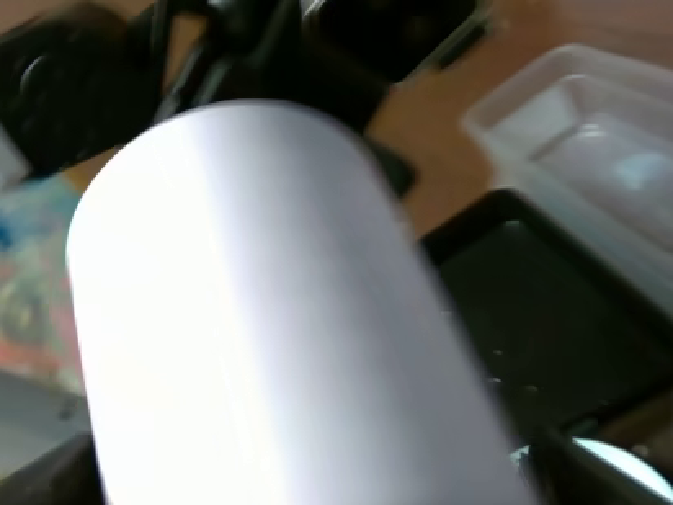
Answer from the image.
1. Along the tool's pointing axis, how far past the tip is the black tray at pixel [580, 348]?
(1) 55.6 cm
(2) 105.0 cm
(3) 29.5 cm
(3) 29.5 cm
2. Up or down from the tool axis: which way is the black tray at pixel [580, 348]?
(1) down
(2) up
(1) down
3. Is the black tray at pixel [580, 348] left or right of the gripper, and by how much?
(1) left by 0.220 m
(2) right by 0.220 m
(2) right by 0.220 m
